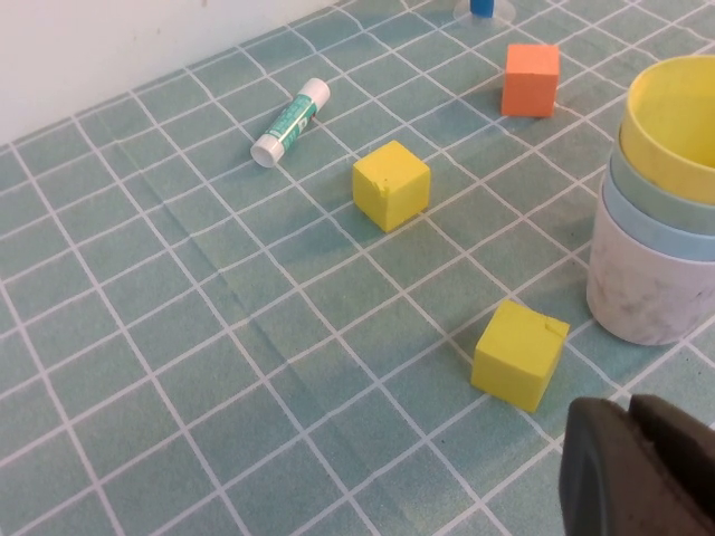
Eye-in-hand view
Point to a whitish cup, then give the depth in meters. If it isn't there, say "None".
(642, 285), 0.320 m
